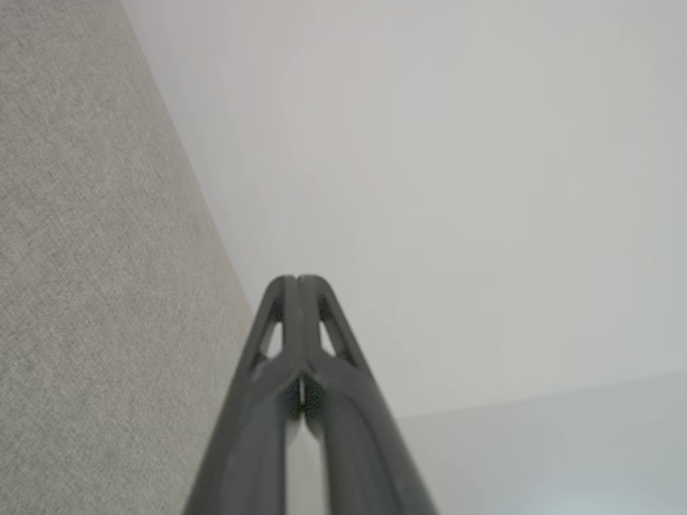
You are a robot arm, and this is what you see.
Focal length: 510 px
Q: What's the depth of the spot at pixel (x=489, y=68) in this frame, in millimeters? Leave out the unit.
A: 530
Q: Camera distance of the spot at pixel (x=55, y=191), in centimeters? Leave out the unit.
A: 22.1
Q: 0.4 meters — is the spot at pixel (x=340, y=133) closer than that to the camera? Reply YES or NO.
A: NO
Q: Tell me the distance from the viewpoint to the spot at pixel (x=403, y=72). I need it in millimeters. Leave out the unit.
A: 536
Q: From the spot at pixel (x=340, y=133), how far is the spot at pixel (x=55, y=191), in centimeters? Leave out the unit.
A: 40.7
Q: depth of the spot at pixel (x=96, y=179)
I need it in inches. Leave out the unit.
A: 9.9
